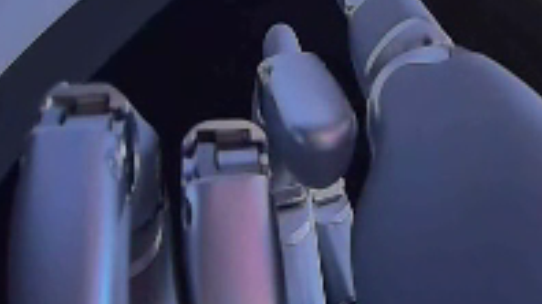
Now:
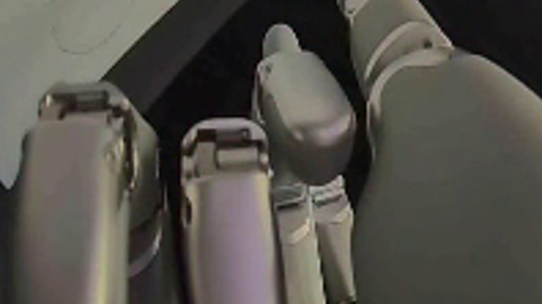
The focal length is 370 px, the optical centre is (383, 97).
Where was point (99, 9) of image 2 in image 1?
out of view
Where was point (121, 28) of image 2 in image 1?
out of view
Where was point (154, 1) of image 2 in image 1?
out of view
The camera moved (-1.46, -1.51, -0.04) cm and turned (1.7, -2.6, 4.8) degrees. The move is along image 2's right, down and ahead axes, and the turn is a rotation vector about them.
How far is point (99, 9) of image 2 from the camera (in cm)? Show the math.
Same point in image 1: out of view, so can't triangulate
Estimated depth ≈ 16.5 cm
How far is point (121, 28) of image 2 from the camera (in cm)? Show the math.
Same point in image 1: out of view, so can't triangulate
Estimated depth ≈ 19.1 cm
